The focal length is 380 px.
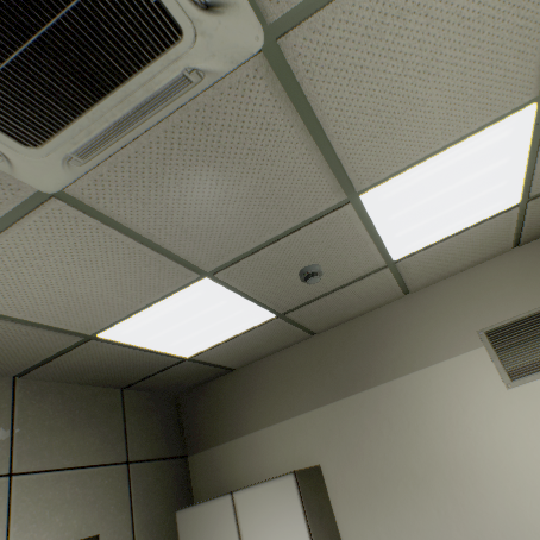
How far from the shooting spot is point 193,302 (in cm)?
265

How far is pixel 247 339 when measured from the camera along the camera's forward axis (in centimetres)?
349

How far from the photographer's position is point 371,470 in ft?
10.4

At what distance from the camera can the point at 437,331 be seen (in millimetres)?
3310

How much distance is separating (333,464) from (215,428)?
53.3 inches

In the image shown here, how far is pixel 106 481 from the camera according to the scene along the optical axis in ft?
10.4

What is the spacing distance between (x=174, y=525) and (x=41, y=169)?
3.46 metres

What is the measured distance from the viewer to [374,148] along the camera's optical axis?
181 centimetres

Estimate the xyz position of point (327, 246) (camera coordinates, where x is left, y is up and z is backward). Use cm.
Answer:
(-38, 14, -246)

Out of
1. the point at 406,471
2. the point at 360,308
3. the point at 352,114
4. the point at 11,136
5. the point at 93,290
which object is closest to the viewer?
the point at 11,136

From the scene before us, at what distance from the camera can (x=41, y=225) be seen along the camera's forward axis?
1740 millimetres

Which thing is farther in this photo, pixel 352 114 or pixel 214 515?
pixel 214 515

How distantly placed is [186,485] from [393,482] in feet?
6.94

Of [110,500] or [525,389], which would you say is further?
[110,500]

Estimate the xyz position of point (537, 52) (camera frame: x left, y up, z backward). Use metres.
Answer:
(-1.11, 0.90, -1.56)

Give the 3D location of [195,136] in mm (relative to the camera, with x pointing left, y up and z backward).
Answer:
(281, 513, -1536)

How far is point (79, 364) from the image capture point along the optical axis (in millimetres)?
3040

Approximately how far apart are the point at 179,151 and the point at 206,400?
3.29m

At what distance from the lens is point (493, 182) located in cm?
229

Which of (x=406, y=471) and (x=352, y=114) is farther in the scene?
(x=406, y=471)

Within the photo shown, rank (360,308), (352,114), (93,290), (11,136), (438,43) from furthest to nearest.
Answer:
(360,308)
(93,290)
(352,114)
(438,43)
(11,136)

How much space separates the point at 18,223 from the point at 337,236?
64.1 inches

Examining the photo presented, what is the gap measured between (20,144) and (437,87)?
1.57 m
